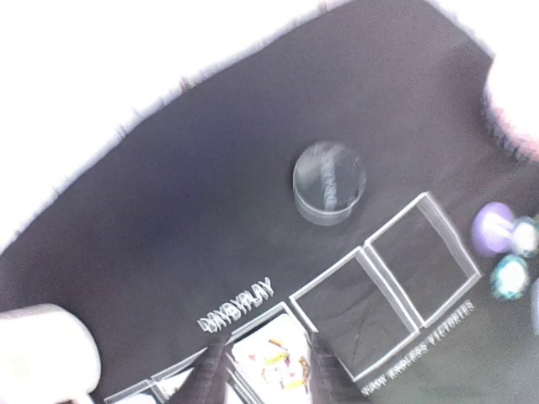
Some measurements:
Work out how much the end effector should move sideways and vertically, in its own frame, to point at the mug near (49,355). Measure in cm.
Move 19.4 cm to the left and 11.5 cm down.
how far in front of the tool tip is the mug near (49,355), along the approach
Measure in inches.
It's 1.5 in.
